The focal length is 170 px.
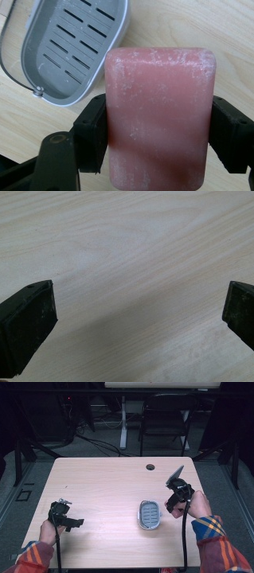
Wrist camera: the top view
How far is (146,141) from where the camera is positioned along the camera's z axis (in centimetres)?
8.0

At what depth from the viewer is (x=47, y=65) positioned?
0.18 metres

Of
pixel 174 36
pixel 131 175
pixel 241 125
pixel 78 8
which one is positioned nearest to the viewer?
pixel 241 125

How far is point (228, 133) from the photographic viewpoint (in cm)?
6.9

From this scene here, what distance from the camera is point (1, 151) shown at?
262 mm

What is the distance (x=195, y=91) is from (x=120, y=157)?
0.05 metres

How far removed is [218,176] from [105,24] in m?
0.23

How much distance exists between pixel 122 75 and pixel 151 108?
19 millimetres

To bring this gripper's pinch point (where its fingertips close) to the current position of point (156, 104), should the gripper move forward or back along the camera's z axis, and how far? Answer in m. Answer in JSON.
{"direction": "back", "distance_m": 0.035}

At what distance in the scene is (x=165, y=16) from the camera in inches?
7.28

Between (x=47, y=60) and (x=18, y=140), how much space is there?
0.452 feet

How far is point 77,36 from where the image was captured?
0.562 ft

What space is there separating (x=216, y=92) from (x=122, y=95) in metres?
0.16

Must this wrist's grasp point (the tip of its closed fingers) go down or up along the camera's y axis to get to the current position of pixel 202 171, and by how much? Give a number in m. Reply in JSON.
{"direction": "down", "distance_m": 0.031}

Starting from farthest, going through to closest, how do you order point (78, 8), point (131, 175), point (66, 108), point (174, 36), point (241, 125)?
point (66, 108)
point (174, 36)
point (78, 8)
point (131, 175)
point (241, 125)

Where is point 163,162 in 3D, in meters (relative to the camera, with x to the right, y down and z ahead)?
(0.017, 0.032, 0.081)

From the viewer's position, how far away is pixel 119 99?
78 millimetres

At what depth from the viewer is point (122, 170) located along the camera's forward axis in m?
0.09

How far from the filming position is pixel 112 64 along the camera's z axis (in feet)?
0.25

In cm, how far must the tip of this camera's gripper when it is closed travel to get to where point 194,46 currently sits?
11.2

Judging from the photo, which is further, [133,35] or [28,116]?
[28,116]

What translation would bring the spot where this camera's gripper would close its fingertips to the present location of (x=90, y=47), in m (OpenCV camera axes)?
(-0.053, -0.053, 0.059)

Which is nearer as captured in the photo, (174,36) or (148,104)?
(148,104)

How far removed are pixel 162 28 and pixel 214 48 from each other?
0.06 m

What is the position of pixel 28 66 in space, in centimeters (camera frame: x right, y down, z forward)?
(-9.9, -3.0, 18.4)

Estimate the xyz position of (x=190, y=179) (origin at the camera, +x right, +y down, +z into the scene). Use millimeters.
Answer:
(31, 41, 81)
